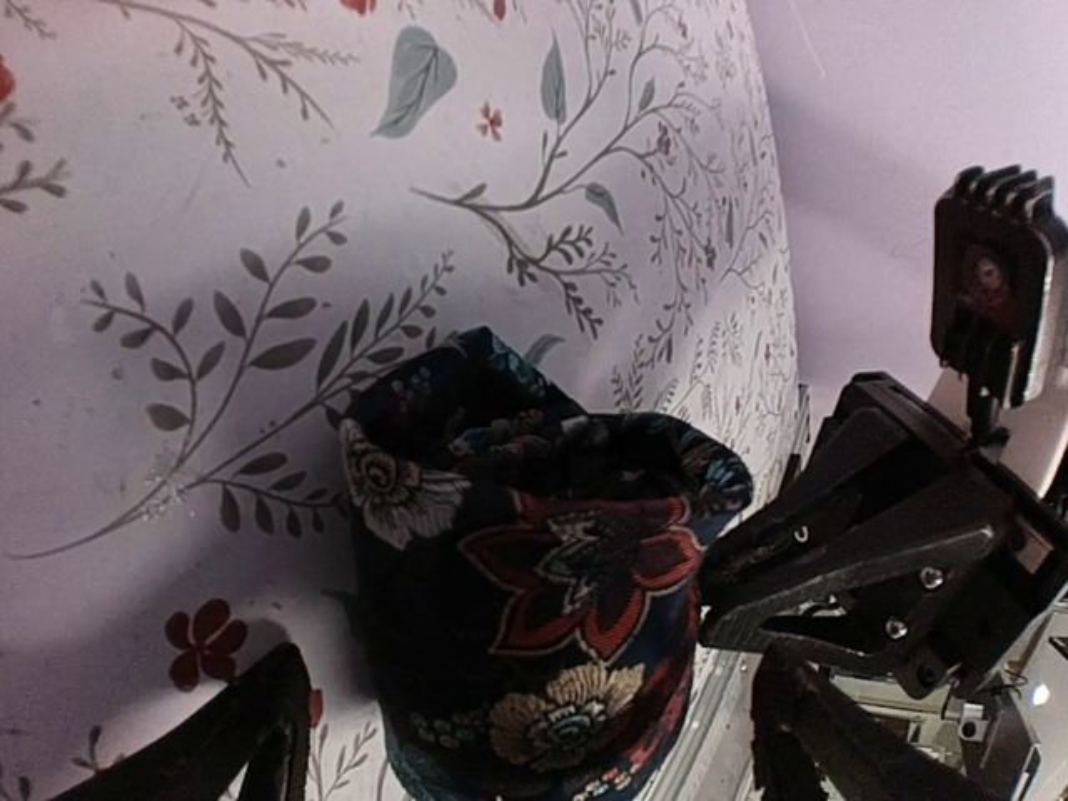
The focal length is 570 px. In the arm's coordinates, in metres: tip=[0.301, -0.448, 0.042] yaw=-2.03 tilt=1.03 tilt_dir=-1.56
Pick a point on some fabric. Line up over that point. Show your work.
Fabric: at (531, 533)
Spot straight below the gripper: (530, 680)
Gap right in the image ≈ -0.015 m
Gap up in the image ≈ 0.035 m
Image right, in the arm's axes = (cos(yaw), sin(yaw)) = (cos(-2.03), sin(-2.03)) = (-0.443, -0.896)
Image up, in the arm's axes = (-sin(yaw), cos(yaw)) = (0.896, -0.443)
Move = gap right × image right + gap up × image up = -0.015 × (-0.443, -0.896) + 0.035 × (0.896, -0.443) = (0.038, -0.002) m
Goal = tip + move = (0.301, -0.448) + (0.038, -0.002) = (0.339, -0.450) m
Distance to move = √(0.038² + (-0.002)²) = 0.038 m
Already lined up (within 0.02 m)? 0.038 ≥ 0.02, so no
